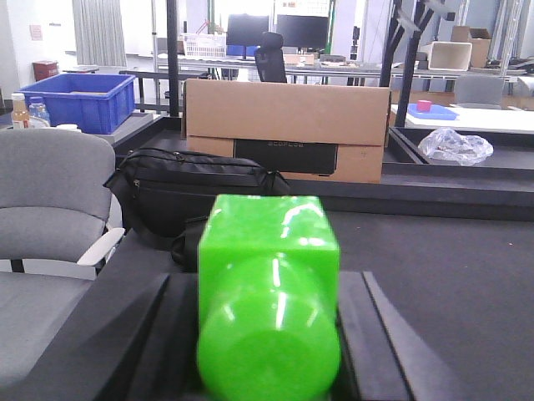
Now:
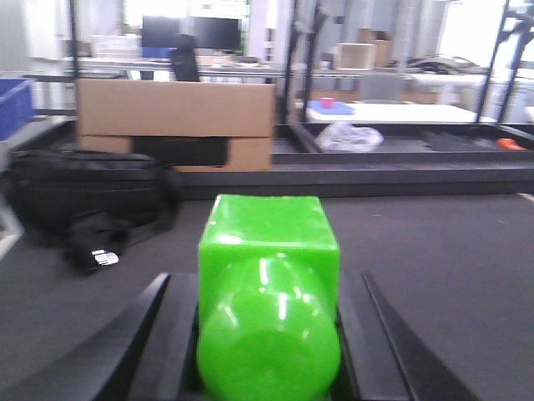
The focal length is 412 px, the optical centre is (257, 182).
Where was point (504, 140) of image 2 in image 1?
out of view
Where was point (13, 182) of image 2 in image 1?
[127, 181]
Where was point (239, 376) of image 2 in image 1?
moved
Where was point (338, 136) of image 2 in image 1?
[442, 144]
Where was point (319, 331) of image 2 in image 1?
moved
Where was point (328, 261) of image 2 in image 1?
moved
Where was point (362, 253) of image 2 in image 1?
[497, 288]
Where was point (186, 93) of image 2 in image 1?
[293, 95]
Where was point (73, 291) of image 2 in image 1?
hidden
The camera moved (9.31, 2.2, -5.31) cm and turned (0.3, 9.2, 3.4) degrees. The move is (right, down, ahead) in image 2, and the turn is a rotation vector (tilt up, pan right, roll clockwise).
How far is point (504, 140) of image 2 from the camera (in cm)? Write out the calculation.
Same point in image 1: out of view, so can't triangulate
Depth ≈ 193.7 cm
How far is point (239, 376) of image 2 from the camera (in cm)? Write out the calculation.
Same point in image 1: it moved, so can't triangulate
Depth ≈ 8.4 cm
